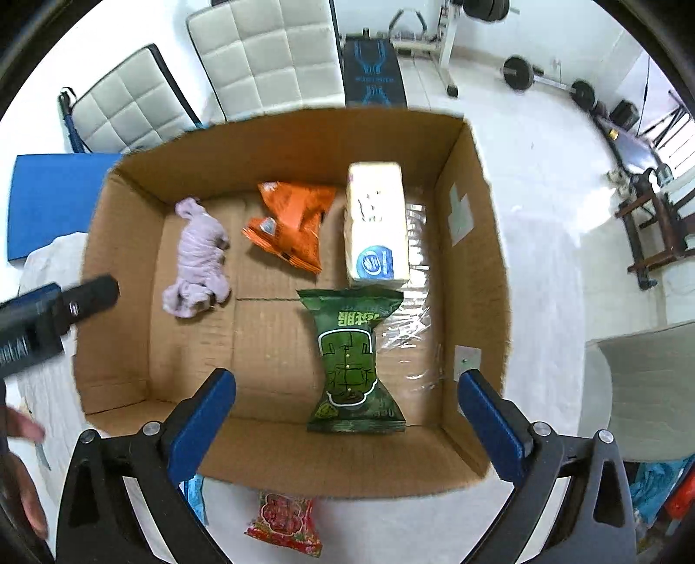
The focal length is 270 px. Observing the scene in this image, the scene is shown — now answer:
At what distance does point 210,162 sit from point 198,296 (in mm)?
127

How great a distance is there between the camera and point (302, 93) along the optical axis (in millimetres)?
656

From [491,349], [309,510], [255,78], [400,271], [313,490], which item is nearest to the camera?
[313,490]

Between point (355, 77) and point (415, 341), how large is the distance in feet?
4.422

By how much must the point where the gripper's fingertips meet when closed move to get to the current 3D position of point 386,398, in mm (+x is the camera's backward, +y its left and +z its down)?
(-64, -30, 44)

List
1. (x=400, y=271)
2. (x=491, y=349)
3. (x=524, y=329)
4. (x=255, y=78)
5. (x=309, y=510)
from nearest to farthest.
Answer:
(x=491, y=349) → (x=400, y=271) → (x=309, y=510) → (x=524, y=329) → (x=255, y=78)

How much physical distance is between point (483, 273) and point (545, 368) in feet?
0.574

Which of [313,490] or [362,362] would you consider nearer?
[313,490]

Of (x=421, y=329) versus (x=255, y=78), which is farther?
(x=255, y=78)

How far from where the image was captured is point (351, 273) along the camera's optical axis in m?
0.184

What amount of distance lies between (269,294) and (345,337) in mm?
99

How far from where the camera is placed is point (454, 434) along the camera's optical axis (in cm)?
18.5

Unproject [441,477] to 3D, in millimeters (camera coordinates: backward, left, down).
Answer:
(-130, -60, 114)

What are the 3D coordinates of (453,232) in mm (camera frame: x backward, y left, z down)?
(-213, -92, -53)

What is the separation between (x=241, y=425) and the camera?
21.4cm

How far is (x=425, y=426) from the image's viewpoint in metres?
0.221

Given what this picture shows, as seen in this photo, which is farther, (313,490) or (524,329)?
(524,329)

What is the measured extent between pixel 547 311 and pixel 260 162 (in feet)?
1.103

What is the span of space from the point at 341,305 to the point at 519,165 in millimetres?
1420

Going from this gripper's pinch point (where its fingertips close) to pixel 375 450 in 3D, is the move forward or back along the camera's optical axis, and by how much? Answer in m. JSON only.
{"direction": "forward", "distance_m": 0.048}

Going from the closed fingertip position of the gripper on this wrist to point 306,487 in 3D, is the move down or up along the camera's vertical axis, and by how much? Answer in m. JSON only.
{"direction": "down", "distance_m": 0.078}

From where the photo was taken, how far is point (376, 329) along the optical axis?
242 mm

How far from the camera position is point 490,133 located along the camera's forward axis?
1.103 meters

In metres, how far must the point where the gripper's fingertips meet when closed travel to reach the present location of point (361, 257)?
0.083

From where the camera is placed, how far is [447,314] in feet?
0.755

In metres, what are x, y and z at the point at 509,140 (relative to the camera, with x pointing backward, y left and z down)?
(-1.092, -0.899, -0.846)

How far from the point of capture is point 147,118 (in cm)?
52.1
